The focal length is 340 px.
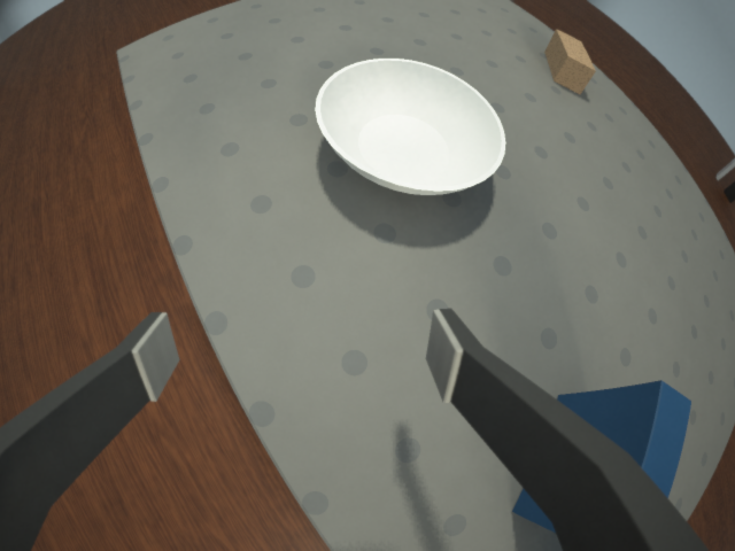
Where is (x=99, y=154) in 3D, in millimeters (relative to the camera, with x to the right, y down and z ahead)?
(-1053, -495, 983)

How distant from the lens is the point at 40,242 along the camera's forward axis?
824 millimetres

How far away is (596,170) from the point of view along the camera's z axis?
260 millimetres

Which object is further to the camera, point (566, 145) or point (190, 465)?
point (190, 465)

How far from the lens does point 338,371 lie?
0.569 ft

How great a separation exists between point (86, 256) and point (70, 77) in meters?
1.373

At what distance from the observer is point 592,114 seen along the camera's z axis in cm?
29.6

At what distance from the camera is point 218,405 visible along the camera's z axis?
76.1cm

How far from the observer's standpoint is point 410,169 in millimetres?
221

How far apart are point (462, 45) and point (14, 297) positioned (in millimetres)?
1485

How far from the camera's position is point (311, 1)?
1.025ft

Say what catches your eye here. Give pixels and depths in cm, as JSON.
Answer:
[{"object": "box", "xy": [569, 62], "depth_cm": 27.6}, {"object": "bowl", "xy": [410, 126], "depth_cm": 23.6}]

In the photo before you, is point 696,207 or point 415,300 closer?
point 415,300

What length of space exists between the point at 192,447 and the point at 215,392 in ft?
0.547

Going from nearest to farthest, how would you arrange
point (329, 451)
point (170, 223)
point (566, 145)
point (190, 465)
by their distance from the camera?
point (329, 451) → point (170, 223) → point (566, 145) → point (190, 465)

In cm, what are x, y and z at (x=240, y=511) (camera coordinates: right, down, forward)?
(-30.3, 60.5, 67.0)

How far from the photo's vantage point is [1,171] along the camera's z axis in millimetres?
899

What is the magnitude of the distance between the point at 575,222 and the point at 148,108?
1.209ft
